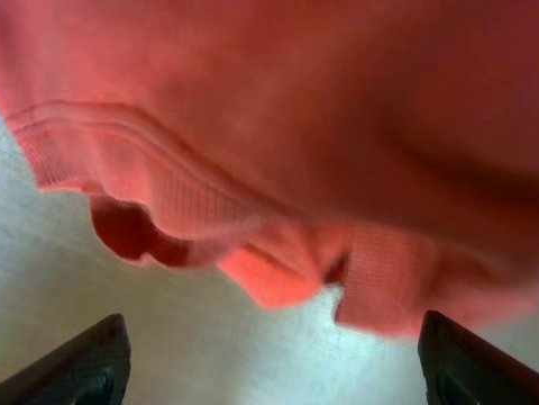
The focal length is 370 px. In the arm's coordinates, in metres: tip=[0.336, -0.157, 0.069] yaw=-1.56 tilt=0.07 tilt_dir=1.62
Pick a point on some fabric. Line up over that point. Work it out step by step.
Fabric: pixel (449, 133)
Going straight down, the gripper lands at: (287, 201)
Offset right in the picture ≈ 0.045 m
Offset up in the picture ≈ 0.047 m
Picture right, in the arm's axes = (cos(yaw), sin(yaw)) = (cos(-1.56), sin(-1.56)) = (0.011, -1.000)
Picture up, in the arm's axes = (-sin(yaw), cos(yaw)) = (1.000, 0.011)
Move = offset right × picture right + offset up × picture up = 0.045 × (0.011, -1.000) + 0.047 × (1.000, 0.011) = (0.047, -0.044) m
New position = tip + move = (0.336, -0.157) + (0.047, -0.044) = (0.383, -0.201) m
Length of the move = √(0.047² + (-0.044)²) = 0.064 m
Already lined up (within 0.02 m)? 0.064 ≥ 0.02, so no
